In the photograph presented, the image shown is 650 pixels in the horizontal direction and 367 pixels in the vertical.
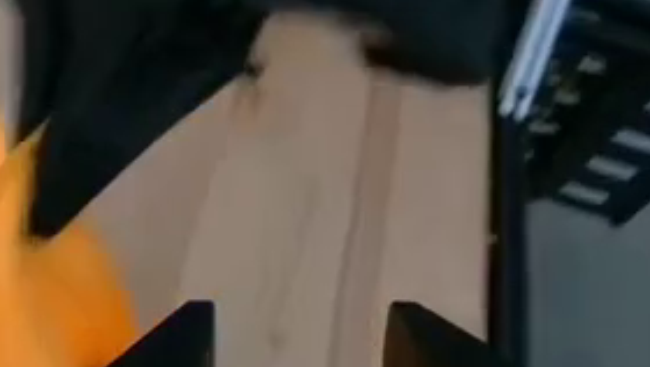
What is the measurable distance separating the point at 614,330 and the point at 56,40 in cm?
148.6

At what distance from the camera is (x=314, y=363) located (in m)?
0.424

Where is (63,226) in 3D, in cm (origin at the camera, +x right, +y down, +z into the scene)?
(-7.4, 1.2, 20.5)

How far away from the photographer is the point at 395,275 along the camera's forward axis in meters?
0.478

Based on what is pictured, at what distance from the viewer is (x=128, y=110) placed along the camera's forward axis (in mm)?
200

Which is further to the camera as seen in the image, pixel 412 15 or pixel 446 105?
pixel 446 105

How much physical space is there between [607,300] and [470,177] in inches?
44.20

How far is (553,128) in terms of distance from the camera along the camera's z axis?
726mm

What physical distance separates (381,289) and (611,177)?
381 millimetres

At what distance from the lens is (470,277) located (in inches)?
19.44

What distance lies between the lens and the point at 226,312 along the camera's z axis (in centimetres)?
42.7

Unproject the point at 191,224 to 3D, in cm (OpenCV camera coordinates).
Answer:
(-8.3, 2.5, 45.6)

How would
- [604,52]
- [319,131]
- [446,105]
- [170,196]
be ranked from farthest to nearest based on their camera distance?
[604,52] → [446,105] → [319,131] → [170,196]

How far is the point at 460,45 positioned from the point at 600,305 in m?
1.472

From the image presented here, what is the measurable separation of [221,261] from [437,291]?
0.451 feet

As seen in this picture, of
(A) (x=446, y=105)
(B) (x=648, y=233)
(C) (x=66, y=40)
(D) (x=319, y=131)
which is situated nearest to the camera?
(C) (x=66, y=40)

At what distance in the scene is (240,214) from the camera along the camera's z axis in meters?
0.471

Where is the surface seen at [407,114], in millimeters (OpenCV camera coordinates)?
(58, -50, 567)

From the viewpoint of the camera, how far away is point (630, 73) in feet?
2.217

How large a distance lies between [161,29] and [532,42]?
44.8 cm

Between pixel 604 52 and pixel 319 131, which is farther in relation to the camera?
pixel 604 52

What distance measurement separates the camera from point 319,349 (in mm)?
431

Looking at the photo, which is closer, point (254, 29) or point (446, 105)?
point (254, 29)
